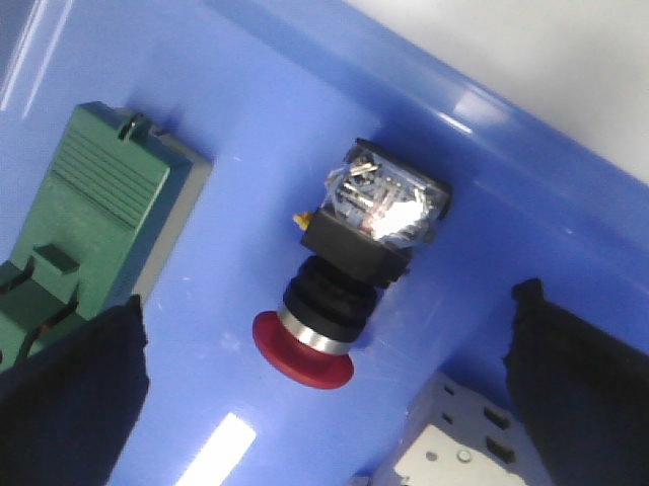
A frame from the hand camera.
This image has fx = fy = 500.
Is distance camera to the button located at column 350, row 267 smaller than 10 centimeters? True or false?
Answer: false
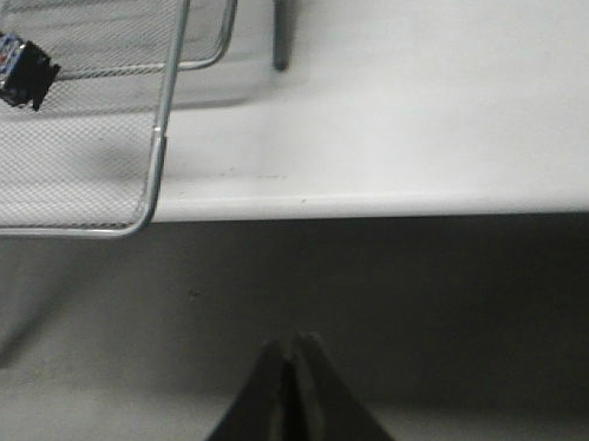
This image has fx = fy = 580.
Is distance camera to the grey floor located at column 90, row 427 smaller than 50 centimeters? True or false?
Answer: false
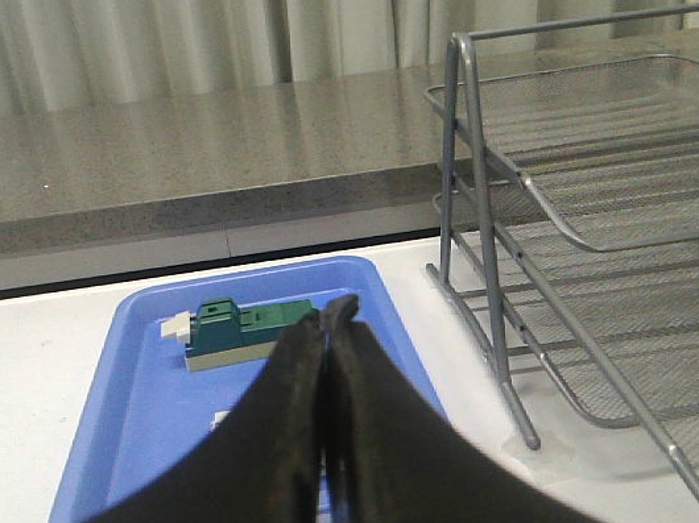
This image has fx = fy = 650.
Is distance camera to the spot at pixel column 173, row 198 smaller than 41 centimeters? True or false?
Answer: false
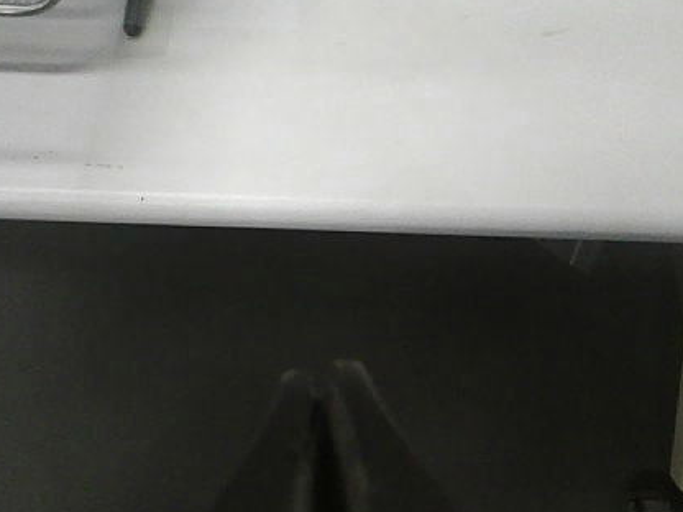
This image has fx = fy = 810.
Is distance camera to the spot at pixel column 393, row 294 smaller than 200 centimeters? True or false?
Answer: true
